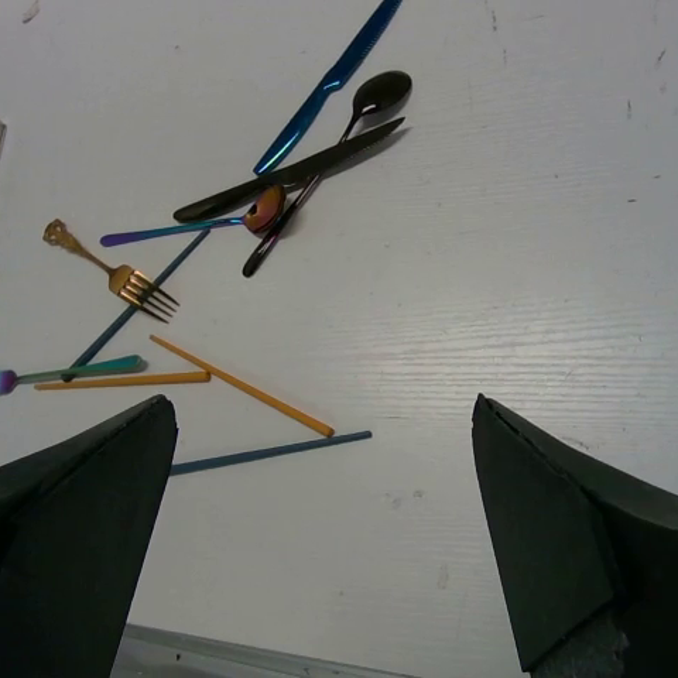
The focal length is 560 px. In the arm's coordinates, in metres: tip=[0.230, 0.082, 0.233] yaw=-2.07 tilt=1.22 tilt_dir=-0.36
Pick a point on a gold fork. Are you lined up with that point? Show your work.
Gold fork: pixel (127, 283)
Spot straight below the gripper: (466, 475)
Gap right in the image ≈ -0.285 m
Gap up in the image ≈ 0.172 m
Image right, in the arm's axes = (cos(yaw), sin(yaw)) = (cos(-2.07), sin(-2.07)) = (-0.479, -0.878)
Image up, in the arm's axes = (-sin(yaw), cos(yaw)) = (0.878, -0.479)
Move = gap right × image right + gap up × image up = -0.285 × (-0.479, -0.878) + 0.172 × (0.878, -0.479) = (0.288, 0.168) m
New position = tip + move = (0.230, 0.082) + (0.288, 0.168) = (0.518, 0.250) m
Length of the move = √(0.288² + 0.168²) = 0.333 m
Lined up (within 0.02 m)? 0.333 ≥ 0.02, so no
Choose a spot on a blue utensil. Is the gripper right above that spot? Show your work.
Blue utensil: pixel (338, 76)
Spot straight below the gripper: (466, 475)
Gap right in the image ≈ -0.087 m
Gap up in the image ≈ 0.332 m
Image right, in the arm's axes = (cos(yaw), sin(yaw)) = (cos(-2.07), sin(-2.07)) = (-0.479, -0.878)
Image up, in the arm's axes = (-sin(yaw), cos(yaw)) = (0.878, -0.479)
Move = gap right × image right + gap up × image up = -0.087 × (-0.479, -0.878) + 0.332 × (0.878, -0.479) = (0.333, -0.083) m
New position = tip + move = (0.230, 0.082) + (0.333, -0.083) = (0.563, -0.001) m
Length of the move = √(0.333² + (-0.083)²) = 0.343 m
Lined up (within 0.02 m)? 0.343 ≥ 0.02, so no
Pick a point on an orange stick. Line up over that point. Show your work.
Orange stick: pixel (230, 380)
Spot straight below the gripper: (466, 475)
Gap right in the image ≈ -0.174 m
Gap up in the image ≈ 0.075 m
Image right, in the arm's axes = (cos(yaw), sin(yaw)) = (cos(-2.07), sin(-2.07)) = (-0.479, -0.878)
Image up, in the arm's axes = (-sin(yaw), cos(yaw)) = (0.878, -0.479)
Move = gap right × image right + gap up × image up = -0.174 × (-0.479, -0.878) + 0.075 × (0.878, -0.479) = (0.149, 0.117) m
New position = tip + move = (0.230, 0.082) + (0.149, 0.117) = (0.379, 0.199) m
Length of the move = √(0.149² + 0.117²) = 0.189 m
Lined up before moving (within 0.02 m)? 0.189 ≥ 0.02, so no
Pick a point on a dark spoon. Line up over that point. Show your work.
Dark spoon: pixel (389, 88)
Spot straight below the gripper: (466, 475)
Gap right in the image ≈ -0.041 m
Gap up in the image ≈ 0.300 m
Image right, in the arm's axes = (cos(yaw), sin(yaw)) = (cos(-2.07), sin(-2.07)) = (-0.479, -0.878)
Image up, in the arm's axes = (-sin(yaw), cos(yaw)) = (0.878, -0.479)
Move = gap right × image right + gap up × image up = -0.041 × (-0.479, -0.878) + 0.300 × (0.878, -0.479) = (0.283, -0.108) m
New position = tip + move = (0.230, 0.082) + (0.283, -0.108) = (0.513, -0.026) m
Length of the move = √(0.283² + (-0.108)²) = 0.303 m
Lined up before moving (within 0.02 m)? 0.303 ≥ 0.02, so no
